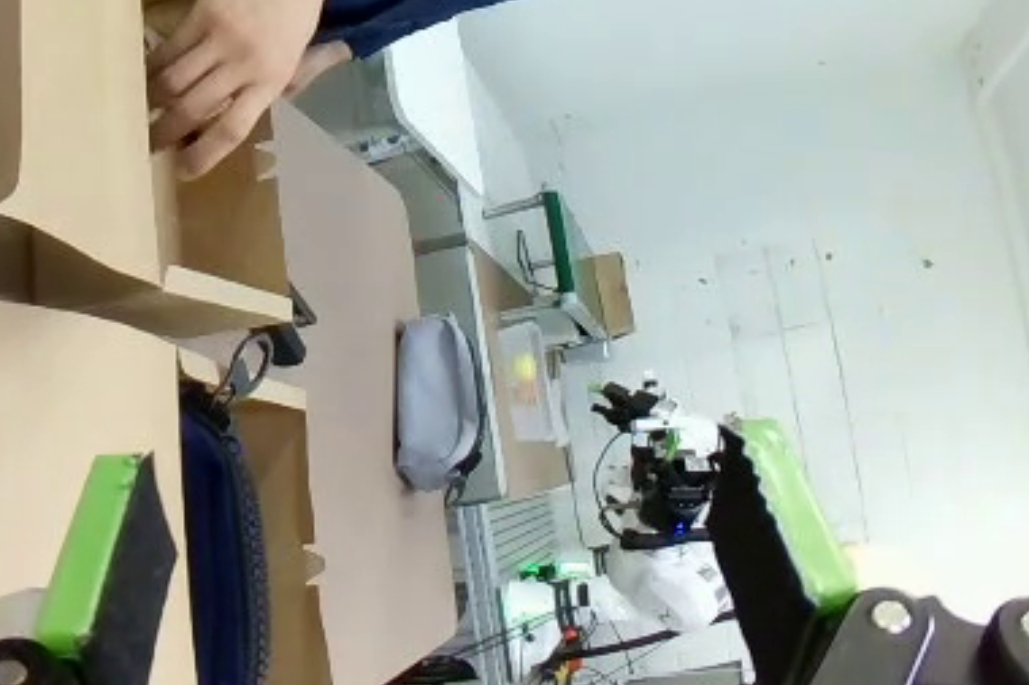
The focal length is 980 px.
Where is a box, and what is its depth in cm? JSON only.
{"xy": [112, 263], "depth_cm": 44.6}
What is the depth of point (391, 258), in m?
1.218
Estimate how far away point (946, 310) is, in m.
3.333
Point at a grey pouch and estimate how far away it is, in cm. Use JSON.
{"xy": [442, 404], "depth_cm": 116.3}
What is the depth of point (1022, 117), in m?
3.284
